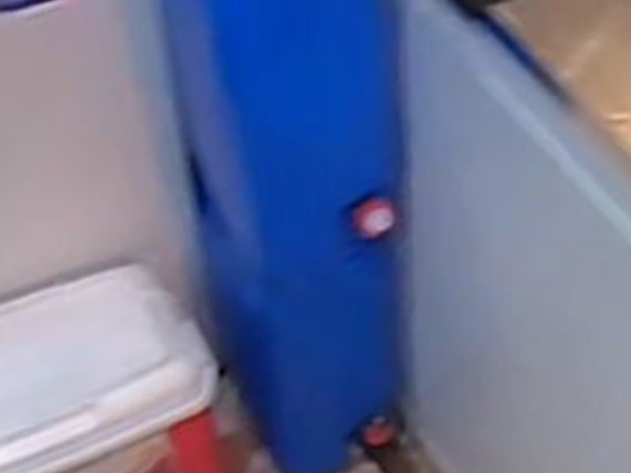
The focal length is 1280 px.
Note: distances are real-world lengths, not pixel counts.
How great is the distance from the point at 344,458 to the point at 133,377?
38.6 centimetres

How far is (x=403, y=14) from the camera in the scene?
123.3cm

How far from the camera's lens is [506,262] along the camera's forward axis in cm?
146.1

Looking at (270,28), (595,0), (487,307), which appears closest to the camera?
(270,28)

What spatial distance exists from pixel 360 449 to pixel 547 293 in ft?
1.275

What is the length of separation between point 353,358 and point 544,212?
351 mm

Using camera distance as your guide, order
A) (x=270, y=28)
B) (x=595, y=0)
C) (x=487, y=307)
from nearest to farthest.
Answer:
1. (x=270, y=28)
2. (x=595, y=0)
3. (x=487, y=307)

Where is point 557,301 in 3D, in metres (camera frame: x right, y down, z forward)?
(0.281, 0.076, 1.464)

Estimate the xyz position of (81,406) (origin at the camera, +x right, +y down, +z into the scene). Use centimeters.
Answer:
(-25.1, 18.4, 139.8)

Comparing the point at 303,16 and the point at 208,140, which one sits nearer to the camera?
the point at 303,16

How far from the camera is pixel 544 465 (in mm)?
1545

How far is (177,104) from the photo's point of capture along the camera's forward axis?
1453mm

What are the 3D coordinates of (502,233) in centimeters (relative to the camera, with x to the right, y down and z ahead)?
(21.1, -0.4, 143.1)

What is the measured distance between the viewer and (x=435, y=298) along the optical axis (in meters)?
1.534

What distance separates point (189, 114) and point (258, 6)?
27.9 centimetres

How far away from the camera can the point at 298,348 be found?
159.2 cm

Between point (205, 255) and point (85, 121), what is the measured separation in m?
0.231

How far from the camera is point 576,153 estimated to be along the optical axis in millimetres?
1006

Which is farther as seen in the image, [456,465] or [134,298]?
[456,465]

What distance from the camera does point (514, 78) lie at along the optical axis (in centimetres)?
105.6

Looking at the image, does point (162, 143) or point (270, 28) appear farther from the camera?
point (162, 143)

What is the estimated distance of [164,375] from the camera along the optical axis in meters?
1.433

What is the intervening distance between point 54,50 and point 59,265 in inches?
10.88
